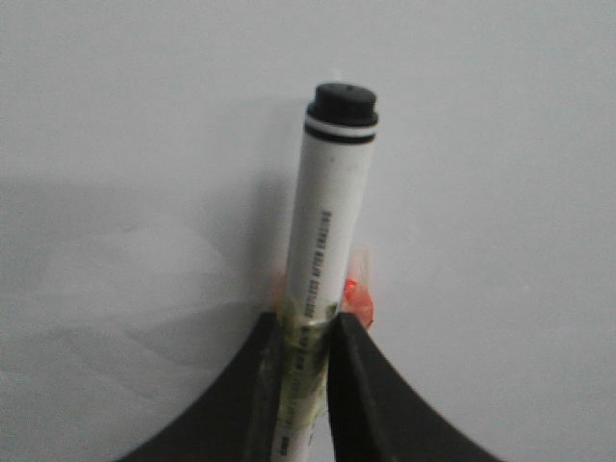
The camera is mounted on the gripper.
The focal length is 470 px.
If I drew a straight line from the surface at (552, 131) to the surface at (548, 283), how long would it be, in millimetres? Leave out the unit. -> 59
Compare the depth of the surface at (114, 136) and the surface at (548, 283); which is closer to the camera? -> surface at (114, 136)
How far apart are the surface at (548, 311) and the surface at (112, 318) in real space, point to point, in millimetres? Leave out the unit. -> 147
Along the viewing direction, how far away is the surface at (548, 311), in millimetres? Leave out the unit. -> 174
